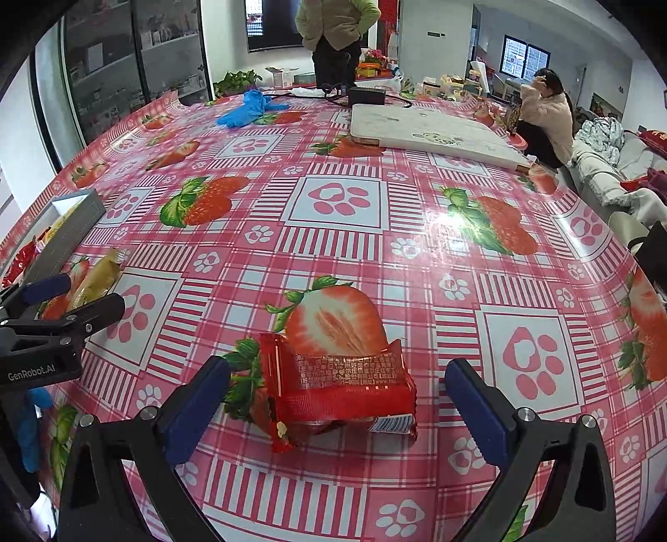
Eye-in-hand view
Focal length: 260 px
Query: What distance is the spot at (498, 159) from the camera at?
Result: Approximately 0.248m
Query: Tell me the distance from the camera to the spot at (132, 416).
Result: Approximately 0.090m
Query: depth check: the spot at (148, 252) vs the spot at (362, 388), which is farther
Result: The spot at (148, 252)
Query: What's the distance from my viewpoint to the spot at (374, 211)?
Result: Approximately 0.183m
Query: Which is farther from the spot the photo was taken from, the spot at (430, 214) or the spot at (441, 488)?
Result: The spot at (430, 214)
